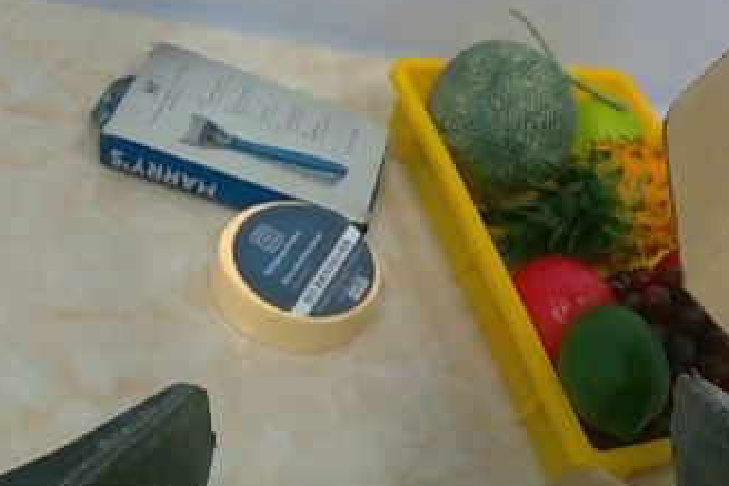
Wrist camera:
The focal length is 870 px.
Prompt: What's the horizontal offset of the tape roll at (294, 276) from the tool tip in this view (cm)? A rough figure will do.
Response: 9 cm left.

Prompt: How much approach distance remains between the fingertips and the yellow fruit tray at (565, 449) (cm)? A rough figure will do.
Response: I'd say 18 cm.

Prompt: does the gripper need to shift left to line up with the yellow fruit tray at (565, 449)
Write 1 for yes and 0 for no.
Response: 0

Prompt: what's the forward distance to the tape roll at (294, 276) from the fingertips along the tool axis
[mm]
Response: Around 284 mm forward.

